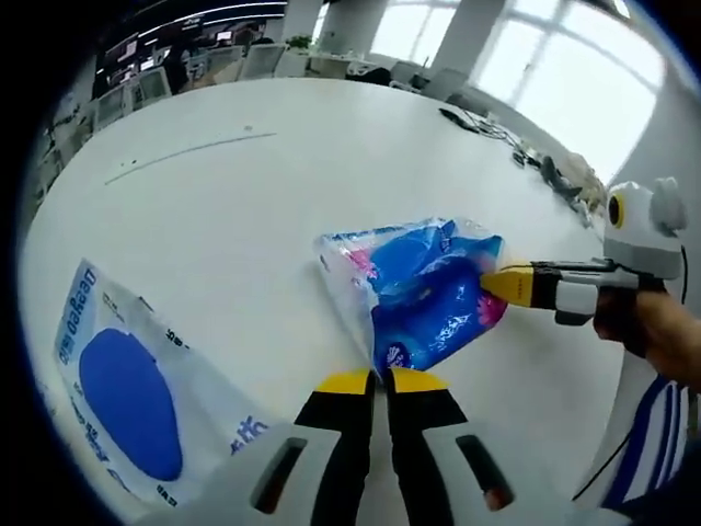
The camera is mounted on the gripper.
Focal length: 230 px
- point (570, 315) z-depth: 4.7 inches
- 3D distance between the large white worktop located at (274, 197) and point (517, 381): 10.4 inches
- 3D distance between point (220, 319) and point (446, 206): 9.8 inches
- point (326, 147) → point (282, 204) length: 5.2 inches
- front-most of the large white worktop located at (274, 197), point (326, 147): The large white worktop located at (274, 197)
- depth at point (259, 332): 4.8 inches
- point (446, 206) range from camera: 10.1 inches
